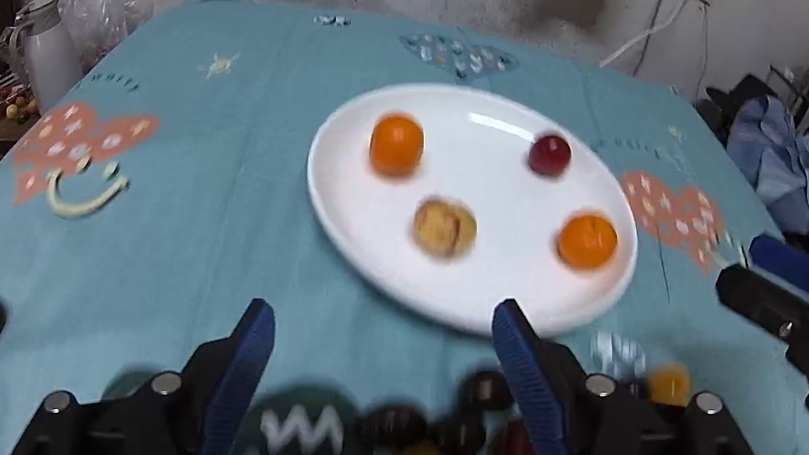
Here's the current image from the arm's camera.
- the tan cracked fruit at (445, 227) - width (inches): 1.6
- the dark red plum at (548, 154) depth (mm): 327
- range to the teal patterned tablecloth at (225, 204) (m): 0.271
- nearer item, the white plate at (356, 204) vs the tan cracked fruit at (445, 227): tan cracked fruit
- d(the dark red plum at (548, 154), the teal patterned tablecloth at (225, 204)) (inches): 10.4
